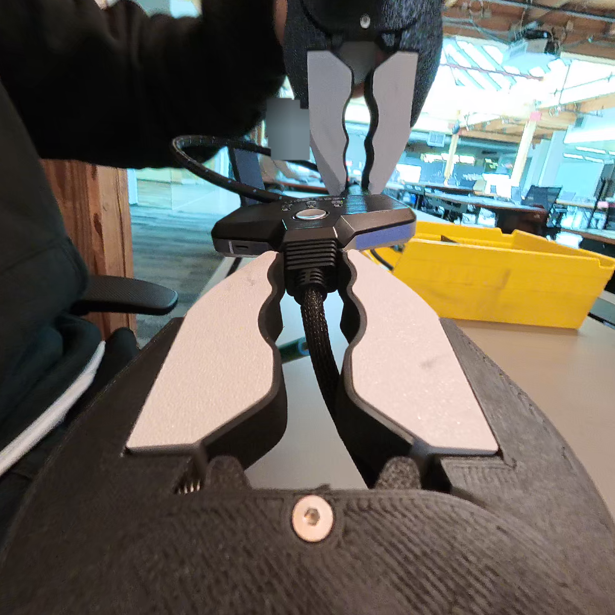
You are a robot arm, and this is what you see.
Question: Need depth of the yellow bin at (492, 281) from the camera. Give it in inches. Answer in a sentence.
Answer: The camera is separated from the yellow bin at (492, 281) by 16.8 inches.

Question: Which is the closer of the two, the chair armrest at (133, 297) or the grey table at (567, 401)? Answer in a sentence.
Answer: Of the chair armrest at (133, 297) and the grey table at (567, 401), the camera is closer to the grey table.

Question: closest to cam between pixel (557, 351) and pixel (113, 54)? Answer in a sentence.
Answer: Checking pixel (557, 351) against pixel (113, 54), the one with less depth is pixel (113, 54).

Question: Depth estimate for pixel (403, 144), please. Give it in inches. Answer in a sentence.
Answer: The estimated depth of pixel (403, 144) from the camera is 8.1 inches.

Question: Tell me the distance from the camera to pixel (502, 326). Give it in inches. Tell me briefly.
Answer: The range from the camera to pixel (502, 326) is 17.9 inches.

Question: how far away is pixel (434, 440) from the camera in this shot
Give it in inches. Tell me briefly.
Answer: Pixel (434, 440) appears at a camera distance of 2.6 inches.

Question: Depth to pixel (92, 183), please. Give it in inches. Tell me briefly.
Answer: From the lens, pixel (92, 183) is about 29.5 inches away.

